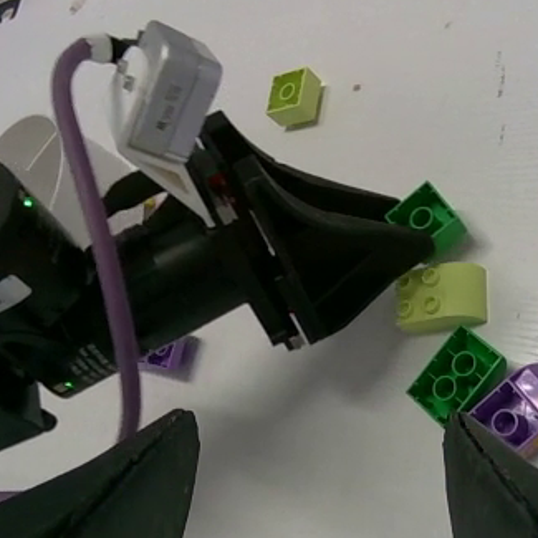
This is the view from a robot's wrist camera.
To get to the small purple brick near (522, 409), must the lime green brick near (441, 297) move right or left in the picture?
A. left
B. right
B

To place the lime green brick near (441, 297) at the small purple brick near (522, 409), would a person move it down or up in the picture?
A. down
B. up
A

